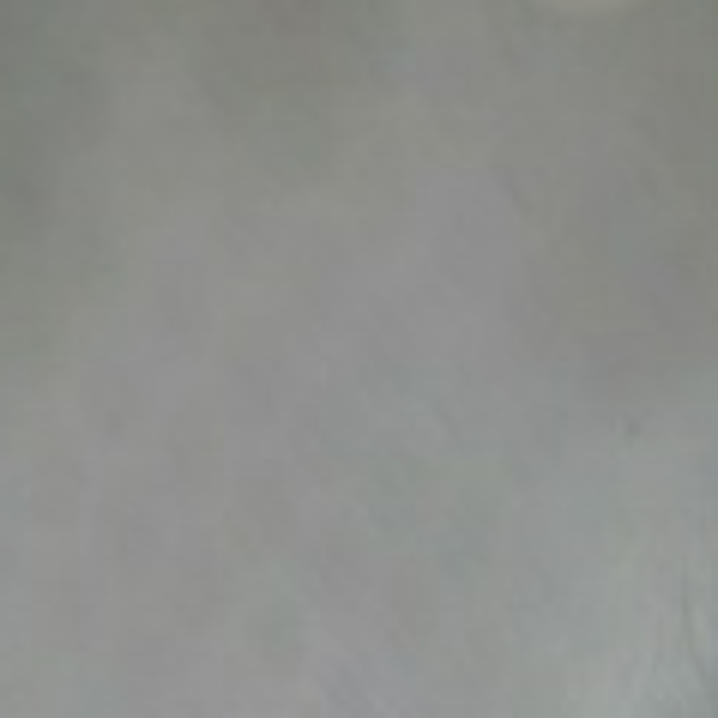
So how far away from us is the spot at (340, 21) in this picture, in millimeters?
Around 113 mm

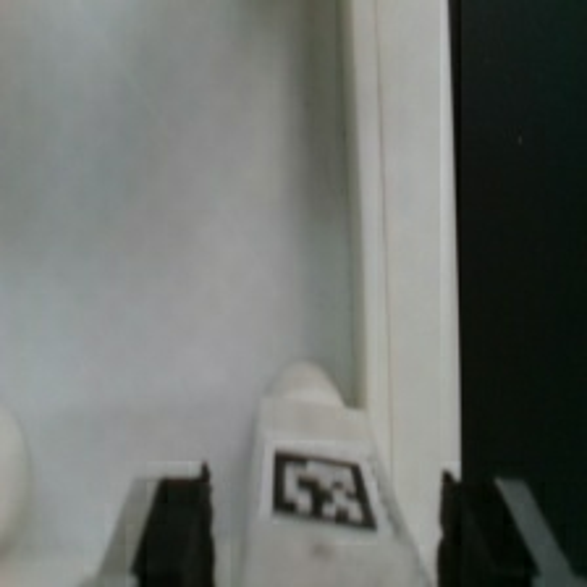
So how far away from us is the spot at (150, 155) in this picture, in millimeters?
Around 146 mm

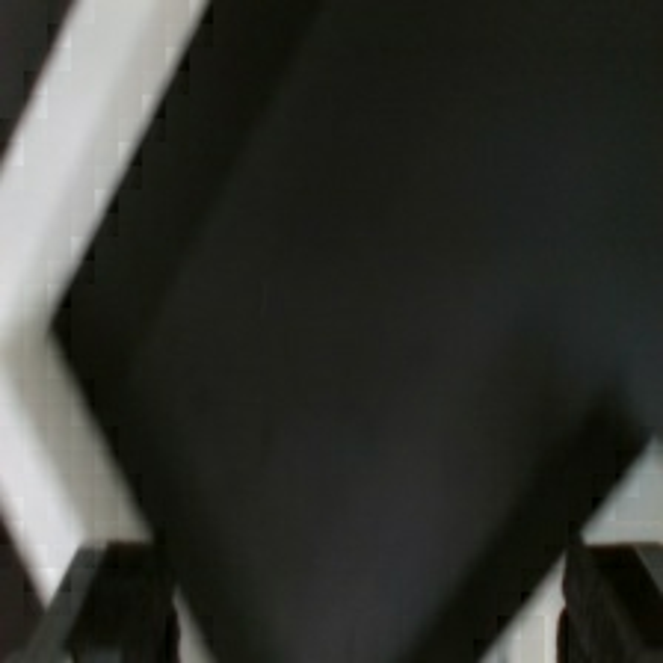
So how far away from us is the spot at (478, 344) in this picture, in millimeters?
Around 189 mm

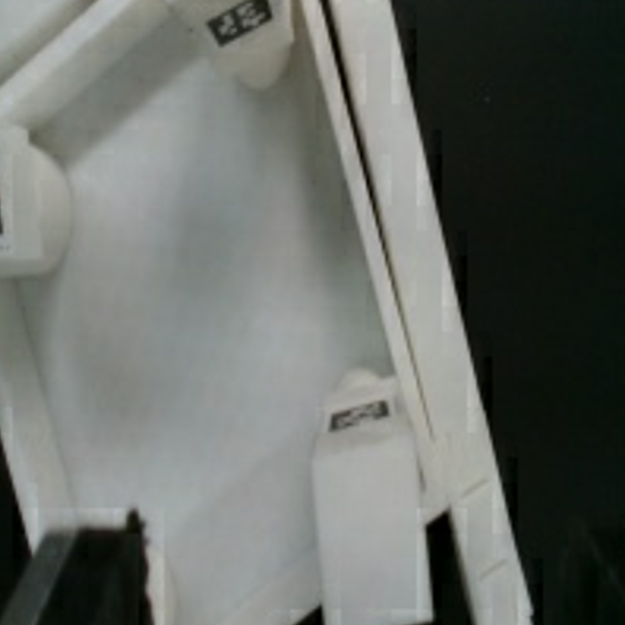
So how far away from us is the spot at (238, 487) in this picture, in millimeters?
Around 236 mm

